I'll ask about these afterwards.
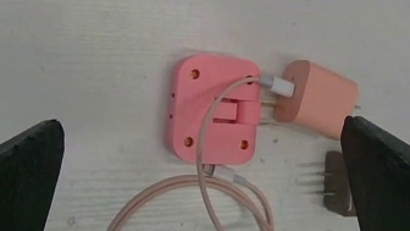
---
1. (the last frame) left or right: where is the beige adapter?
right
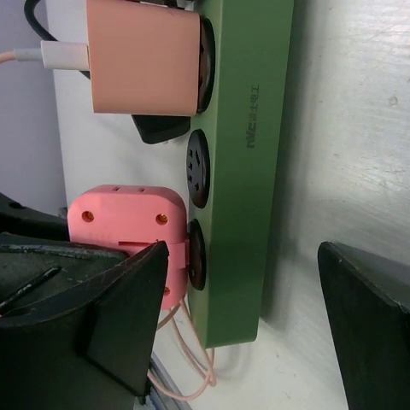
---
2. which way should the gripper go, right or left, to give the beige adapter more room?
right
